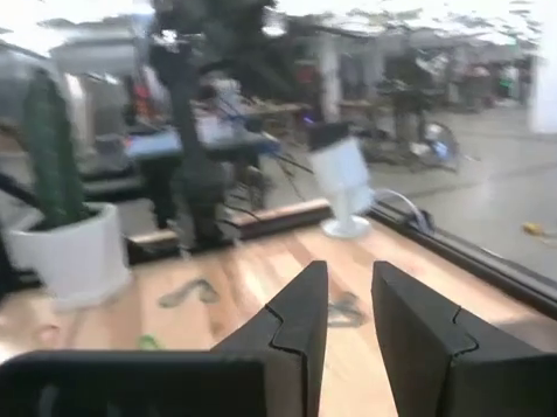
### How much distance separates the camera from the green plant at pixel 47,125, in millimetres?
The depth is 545mm.

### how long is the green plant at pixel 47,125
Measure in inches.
I'd put the green plant at pixel 47,125 at 8.9in.

